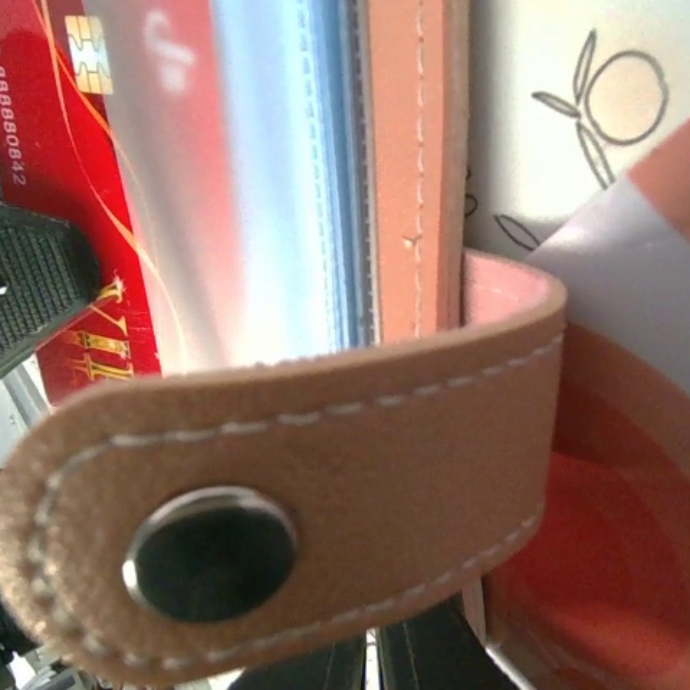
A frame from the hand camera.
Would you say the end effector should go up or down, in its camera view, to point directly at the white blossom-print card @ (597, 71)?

Up.

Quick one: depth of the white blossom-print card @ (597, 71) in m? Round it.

0.05 metres.

